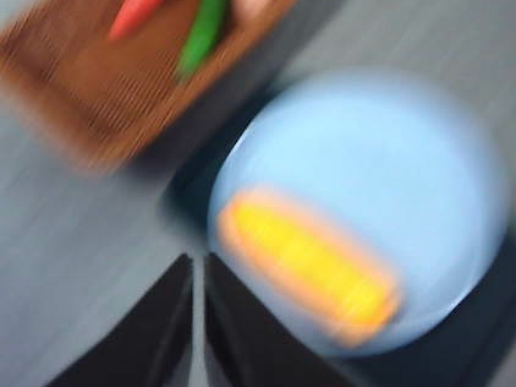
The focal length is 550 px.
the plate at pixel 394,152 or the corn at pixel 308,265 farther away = the plate
